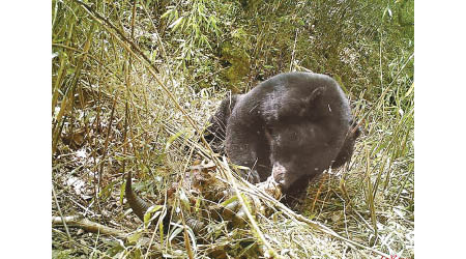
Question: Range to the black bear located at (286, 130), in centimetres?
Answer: 369.9

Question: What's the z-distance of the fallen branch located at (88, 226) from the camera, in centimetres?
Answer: 313.2

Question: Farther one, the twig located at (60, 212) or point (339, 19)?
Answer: point (339, 19)

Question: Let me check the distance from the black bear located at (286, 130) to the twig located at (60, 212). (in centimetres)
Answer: 128.7

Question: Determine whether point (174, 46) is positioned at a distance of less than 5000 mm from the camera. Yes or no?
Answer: Yes.

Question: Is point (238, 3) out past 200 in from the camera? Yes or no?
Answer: No.

